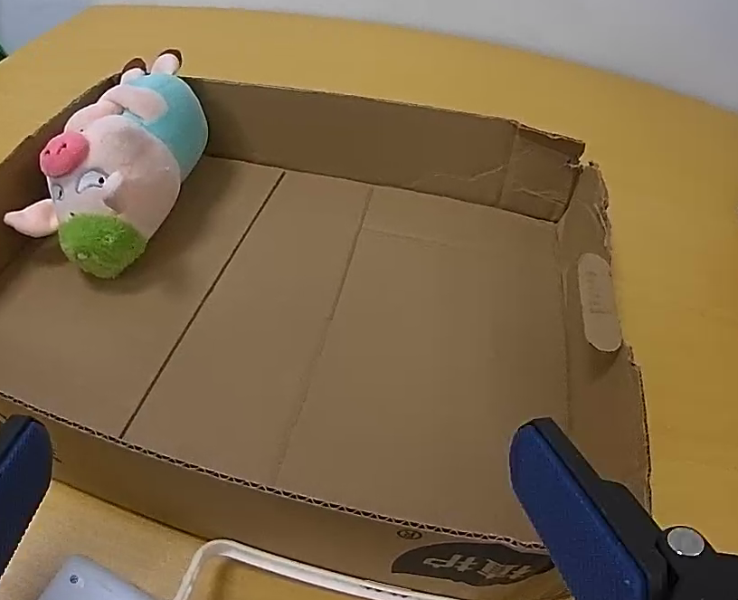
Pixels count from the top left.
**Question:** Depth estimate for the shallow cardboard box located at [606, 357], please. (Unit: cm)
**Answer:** 30.6

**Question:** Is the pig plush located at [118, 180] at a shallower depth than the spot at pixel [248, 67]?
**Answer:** Yes.

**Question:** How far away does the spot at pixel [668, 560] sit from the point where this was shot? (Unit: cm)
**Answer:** 7.1

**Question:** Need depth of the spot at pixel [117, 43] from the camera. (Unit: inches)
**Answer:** 27.9

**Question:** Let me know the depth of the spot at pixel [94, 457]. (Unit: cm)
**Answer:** 22.1

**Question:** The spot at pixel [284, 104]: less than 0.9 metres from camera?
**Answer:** Yes.

